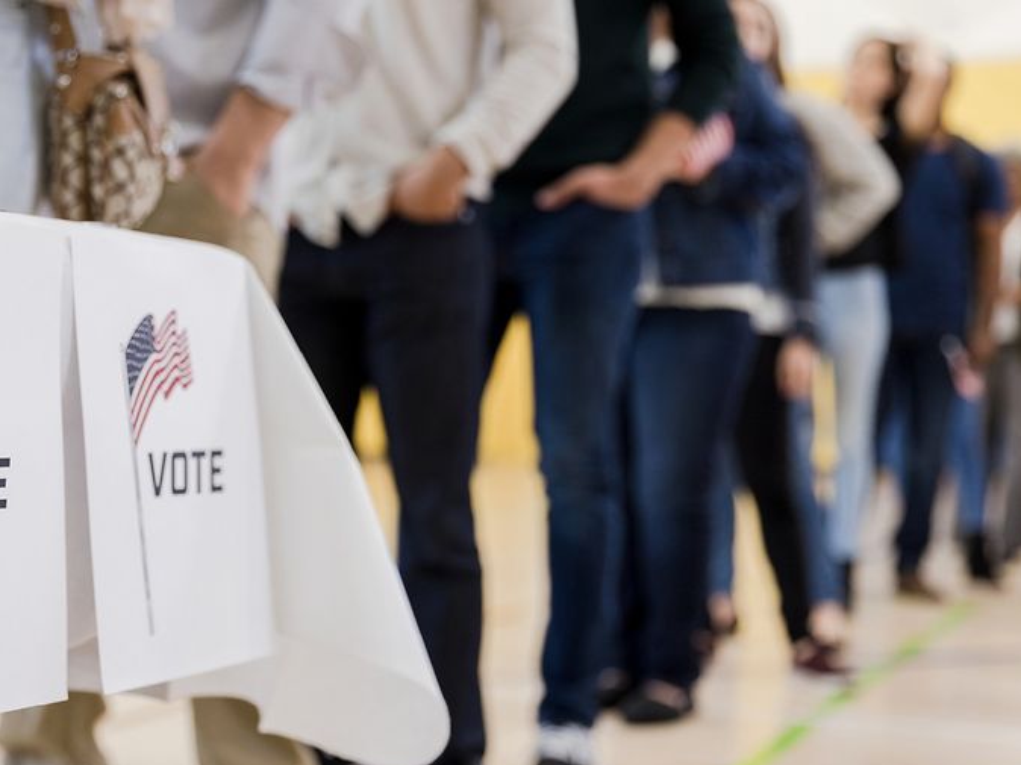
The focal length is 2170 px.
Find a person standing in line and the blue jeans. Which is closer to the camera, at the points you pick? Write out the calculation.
Person standing in line: pixel (696, 385), depth: about 431.0 cm
Blue jeans: pixel (424, 408), depth: about 331.1 cm
Comparison: 331.1 < 431.0
Answer: blue jeans
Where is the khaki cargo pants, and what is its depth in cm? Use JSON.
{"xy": [223, 727], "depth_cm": 296.6}
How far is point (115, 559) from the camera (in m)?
2.21
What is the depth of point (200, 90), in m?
2.96
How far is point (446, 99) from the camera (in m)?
3.50
